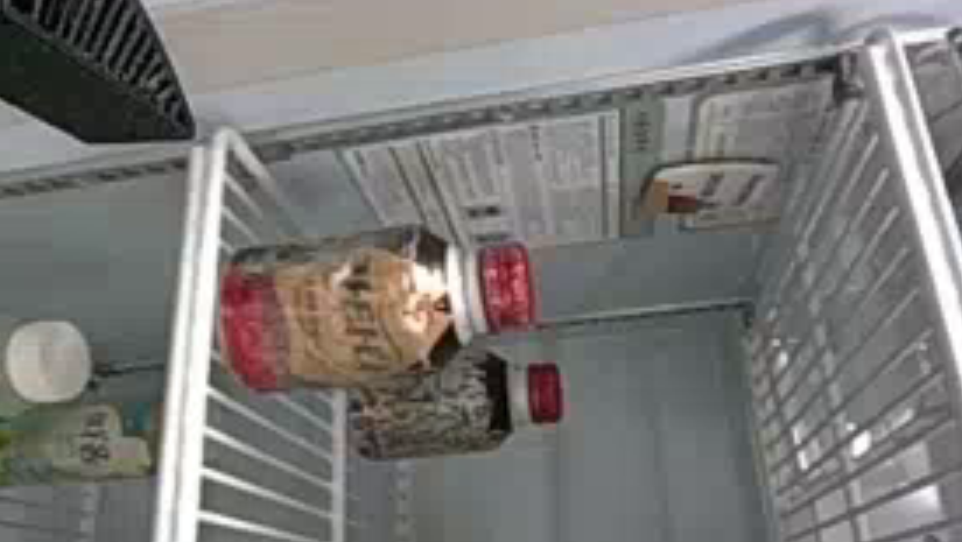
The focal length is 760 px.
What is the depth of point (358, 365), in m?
0.312
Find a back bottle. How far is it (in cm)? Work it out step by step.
Position in the image: (428, 410)
Opposite edges: (352, 413), (561, 392)
Span in pixels = √((561 - 352)² + (413 - 392)²) = 210 px
Actual span ≈ 12.7 cm
Distance = focal length · actual span / span in pixels = 760 · 12.7 / 210 = 46.0 cm
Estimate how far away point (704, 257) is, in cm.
51.3
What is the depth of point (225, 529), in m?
0.341
